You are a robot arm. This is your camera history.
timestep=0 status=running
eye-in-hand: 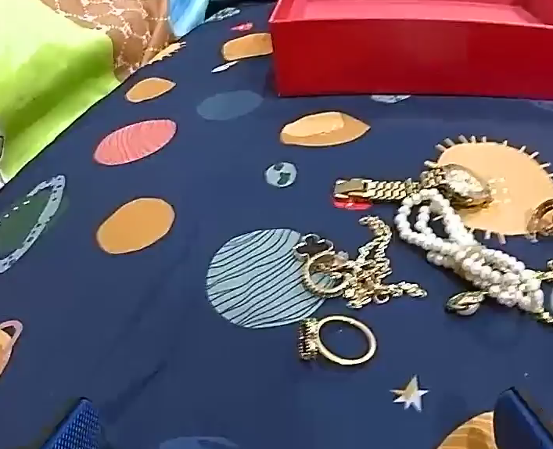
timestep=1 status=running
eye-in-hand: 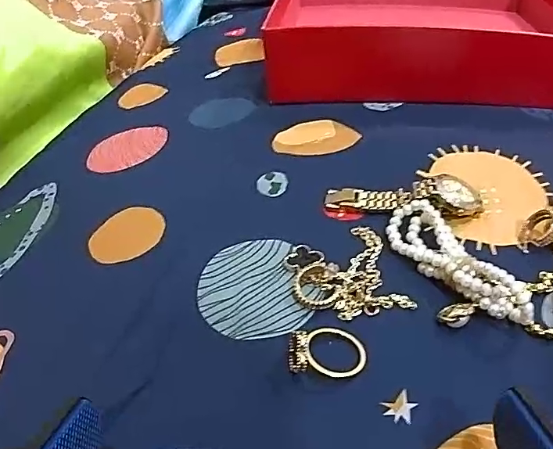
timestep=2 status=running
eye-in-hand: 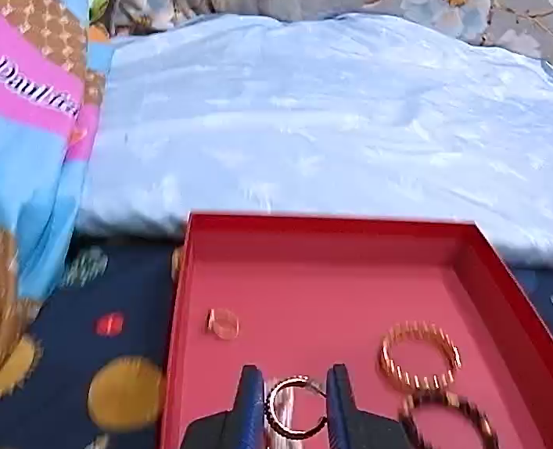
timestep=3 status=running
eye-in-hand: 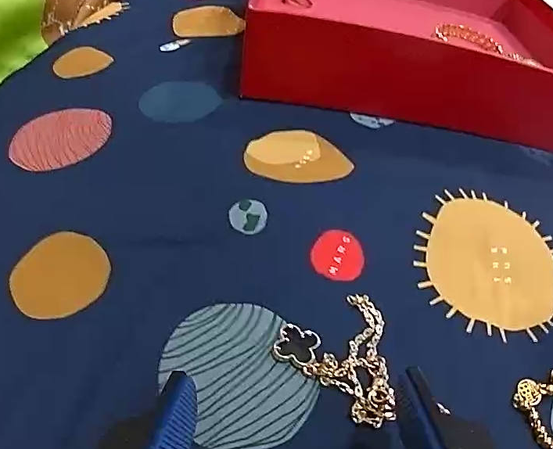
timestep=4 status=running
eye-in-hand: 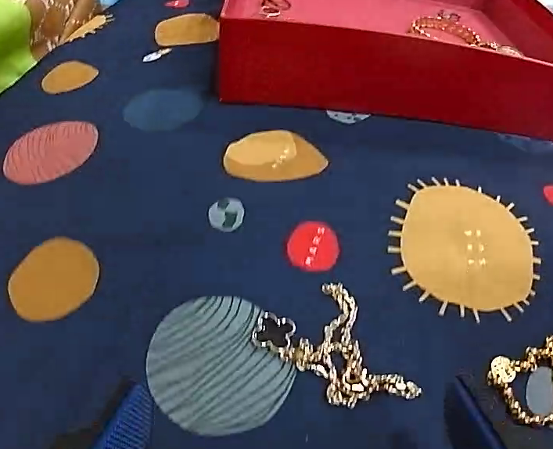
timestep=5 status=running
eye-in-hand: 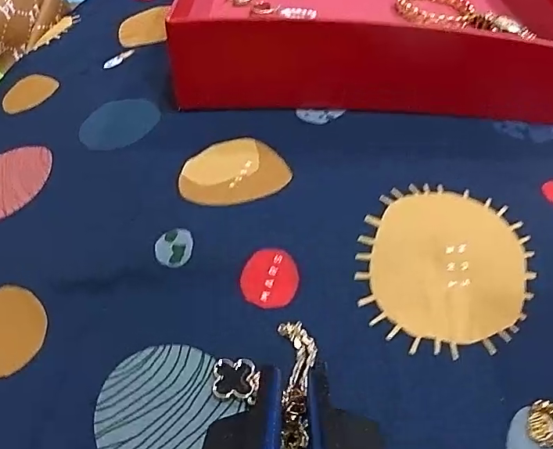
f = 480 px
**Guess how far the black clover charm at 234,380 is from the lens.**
5.5 inches

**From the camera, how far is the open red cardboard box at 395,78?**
8.3 inches

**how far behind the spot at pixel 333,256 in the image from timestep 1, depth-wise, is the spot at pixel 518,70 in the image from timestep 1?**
2.5 inches

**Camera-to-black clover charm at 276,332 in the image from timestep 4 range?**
6.0 inches

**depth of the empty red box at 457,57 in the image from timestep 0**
10.0 inches

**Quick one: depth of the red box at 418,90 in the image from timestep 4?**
9.3 inches

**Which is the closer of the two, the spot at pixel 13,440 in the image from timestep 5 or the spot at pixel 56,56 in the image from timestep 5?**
the spot at pixel 13,440 in the image from timestep 5

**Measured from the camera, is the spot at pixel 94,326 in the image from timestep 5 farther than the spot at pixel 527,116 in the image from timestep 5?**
no

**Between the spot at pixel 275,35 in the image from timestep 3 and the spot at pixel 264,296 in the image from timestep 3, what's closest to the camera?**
the spot at pixel 264,296 in the image from timestep 3

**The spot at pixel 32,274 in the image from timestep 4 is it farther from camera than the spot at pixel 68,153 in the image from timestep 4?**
no

